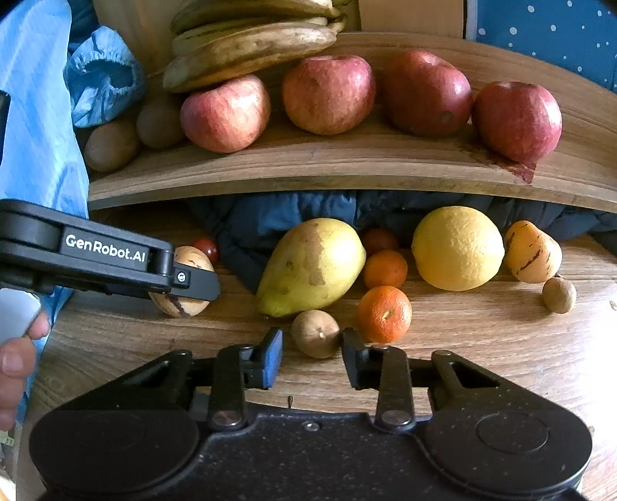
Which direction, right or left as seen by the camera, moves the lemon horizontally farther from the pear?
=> right
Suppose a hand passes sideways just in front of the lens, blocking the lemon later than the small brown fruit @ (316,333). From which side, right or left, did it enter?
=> left
